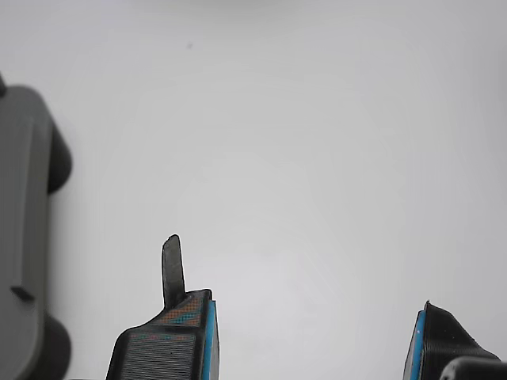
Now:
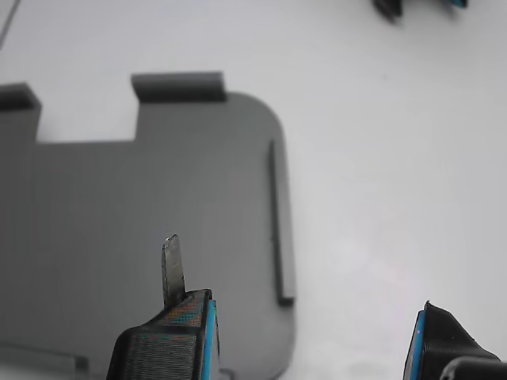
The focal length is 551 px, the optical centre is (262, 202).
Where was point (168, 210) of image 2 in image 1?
out of view
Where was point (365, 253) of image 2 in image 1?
[154, 231]
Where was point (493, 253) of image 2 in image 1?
[312, 216]
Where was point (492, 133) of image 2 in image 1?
[310, 84]
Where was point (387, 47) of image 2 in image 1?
[192, 18]
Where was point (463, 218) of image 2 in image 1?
[270, 180]
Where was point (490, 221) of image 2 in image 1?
[307, 180]
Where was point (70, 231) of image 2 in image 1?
out of view
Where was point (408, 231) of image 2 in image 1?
[203, 202]
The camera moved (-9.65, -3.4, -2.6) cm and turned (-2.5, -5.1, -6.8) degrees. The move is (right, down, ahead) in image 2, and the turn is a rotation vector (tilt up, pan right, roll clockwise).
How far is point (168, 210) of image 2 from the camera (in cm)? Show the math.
Match in image 1: out of view, so can't triangulate
Estimated depth ~ 28.9 cm
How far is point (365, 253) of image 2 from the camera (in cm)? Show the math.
Match in image 1: (154, 231)
Lens distortion: small
Corrected for the turn = (154, 231) rotated by (2.5, 5.1, 6.8) degrees = (203, 197)
Disparity in x = 203 - 365 = -162 px
Pixels from centre = 203 - 262 = -59 px
Depth = (focal length * move right - pixels from centre * move ahead) / disparity = (551 * (-9.65) - (-59) * (-2.6)) / (-162) = (-5317.15 - 153.4) / (-162) = -5470.55 / (-162) = 33.8 cm
